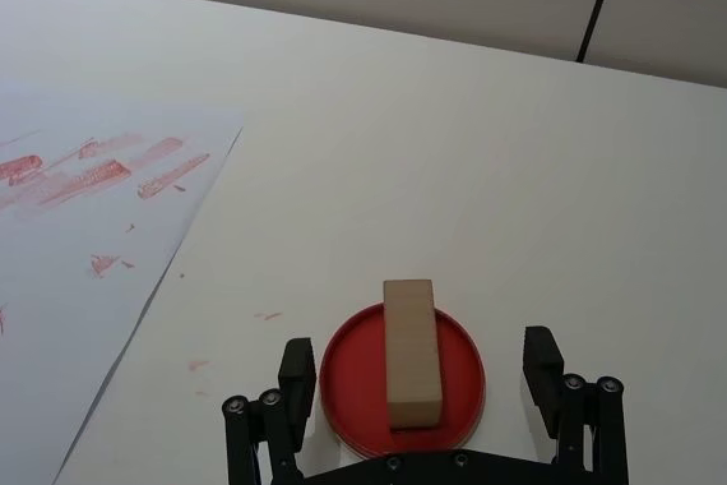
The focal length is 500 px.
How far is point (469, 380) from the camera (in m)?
0.20
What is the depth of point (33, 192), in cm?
26.0
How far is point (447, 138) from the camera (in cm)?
28.4
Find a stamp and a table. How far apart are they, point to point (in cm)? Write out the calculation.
Stamp: pixel (410, 335), depth: about 17.5 cm
Table: pixel (662, 194), depth: about 26.2 cm
Gap in the image plane: about 14.3 cm
Depth gap = 26.2 - 17.5 = 8.7 cm
Straight-line distance = sqrt(gap in the image plane^2 + depth gap^2) = sqrt(14.3^2 + 8.7^2) = 16.7 cm
